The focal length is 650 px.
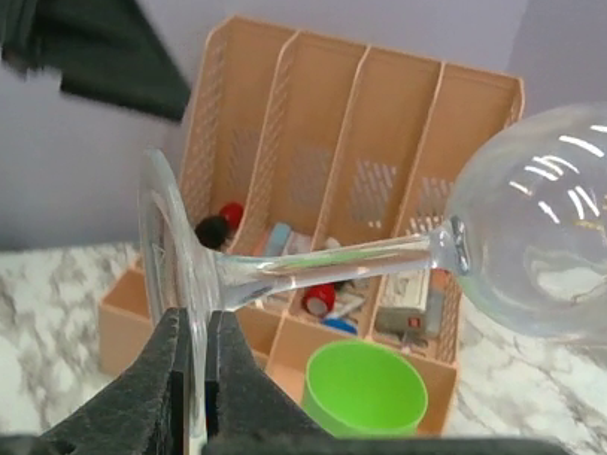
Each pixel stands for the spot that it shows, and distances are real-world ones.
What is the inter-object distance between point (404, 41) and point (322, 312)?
1.212ft

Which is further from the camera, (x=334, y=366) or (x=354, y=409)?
(x=334, y=366)

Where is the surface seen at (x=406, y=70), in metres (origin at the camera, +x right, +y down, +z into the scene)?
(0.108, -0.168, 0.714)

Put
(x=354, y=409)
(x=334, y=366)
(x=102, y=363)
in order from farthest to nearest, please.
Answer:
1. (x=102, y=363)
2. (x=334, y=366)
3. (x=354, y=409)

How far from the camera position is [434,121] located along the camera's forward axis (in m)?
0.734

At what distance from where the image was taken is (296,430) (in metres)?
0.078

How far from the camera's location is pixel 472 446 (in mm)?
35

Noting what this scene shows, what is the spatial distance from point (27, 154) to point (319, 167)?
1.147 feet

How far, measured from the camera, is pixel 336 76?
72.9 centimetres

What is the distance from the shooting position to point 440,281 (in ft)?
2.590

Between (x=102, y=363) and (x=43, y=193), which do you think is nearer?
(x=102, y=363)

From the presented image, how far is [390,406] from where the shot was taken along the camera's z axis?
449mm

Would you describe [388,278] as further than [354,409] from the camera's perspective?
Yes

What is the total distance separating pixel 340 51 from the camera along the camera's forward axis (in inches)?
28.06

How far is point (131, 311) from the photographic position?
617 millimetres

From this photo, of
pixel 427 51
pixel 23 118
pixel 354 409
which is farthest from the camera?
pixel 427 51

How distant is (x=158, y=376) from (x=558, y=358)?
74.9cm

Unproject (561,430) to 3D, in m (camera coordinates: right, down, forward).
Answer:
(0.258, 0.205, 0.677)

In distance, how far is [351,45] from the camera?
70.7 centimetres

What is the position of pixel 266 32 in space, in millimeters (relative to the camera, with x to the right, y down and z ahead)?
(-43, -216, 718)

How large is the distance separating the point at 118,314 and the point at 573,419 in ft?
1.555

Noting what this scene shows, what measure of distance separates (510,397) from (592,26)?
0.444 metres

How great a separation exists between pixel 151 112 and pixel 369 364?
0.861 ft
